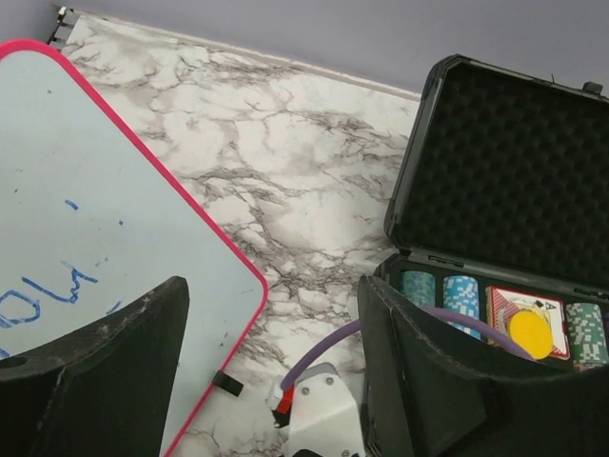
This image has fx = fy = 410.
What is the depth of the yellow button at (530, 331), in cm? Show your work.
Actual size ≈ 5.1 cm
Opposite edges: (513, 315), (551, 349)
Apparent size = √((551 - 513)² + (349 - 315)²) = 51 px
Depth = focal length × actual size / apparent size = 410 × 5.1 / 51 = 41.0 cm
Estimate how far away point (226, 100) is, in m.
0.564
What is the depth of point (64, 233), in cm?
26.2
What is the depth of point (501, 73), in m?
0.427
